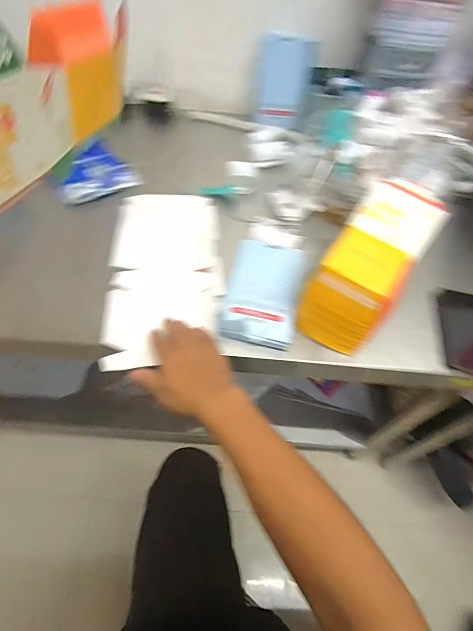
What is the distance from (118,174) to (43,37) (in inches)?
16.11

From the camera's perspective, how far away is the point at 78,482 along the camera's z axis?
3.429 feet

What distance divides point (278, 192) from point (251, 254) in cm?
22.1

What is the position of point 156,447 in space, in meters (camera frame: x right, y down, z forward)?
(-0.267, 0.438, 1.115)

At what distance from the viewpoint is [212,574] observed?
0.565 m

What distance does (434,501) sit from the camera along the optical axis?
41.98 inches

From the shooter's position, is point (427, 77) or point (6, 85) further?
point (427, 77)

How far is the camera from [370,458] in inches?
45.94

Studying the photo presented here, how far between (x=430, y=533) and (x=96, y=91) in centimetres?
142.2

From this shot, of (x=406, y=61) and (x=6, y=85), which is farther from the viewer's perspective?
(x=406, y=61)

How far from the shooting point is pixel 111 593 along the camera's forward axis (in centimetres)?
96.0

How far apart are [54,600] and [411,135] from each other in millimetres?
1419

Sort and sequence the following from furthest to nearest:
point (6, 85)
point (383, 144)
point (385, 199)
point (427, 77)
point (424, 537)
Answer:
point (424, 537) → point (427, 77) → point (383, 144) → point (385, 199) → point (6, 85)

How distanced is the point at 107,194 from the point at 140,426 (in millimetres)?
743

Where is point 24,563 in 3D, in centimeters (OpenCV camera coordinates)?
(-60.2, 70.3, 95.1)

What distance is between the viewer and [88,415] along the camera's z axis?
3.546 ft

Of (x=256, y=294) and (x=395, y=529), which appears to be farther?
(x=395, y=529)

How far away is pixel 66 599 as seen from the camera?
0.933 metres

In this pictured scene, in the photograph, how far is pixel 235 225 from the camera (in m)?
0.662

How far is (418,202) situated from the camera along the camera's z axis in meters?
0.487

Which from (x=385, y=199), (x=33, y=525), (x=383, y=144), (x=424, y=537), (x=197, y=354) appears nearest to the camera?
(x=197, y=354)

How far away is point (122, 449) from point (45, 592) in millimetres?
400

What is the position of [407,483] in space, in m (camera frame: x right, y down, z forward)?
(0.561, 0.552, 1.100)
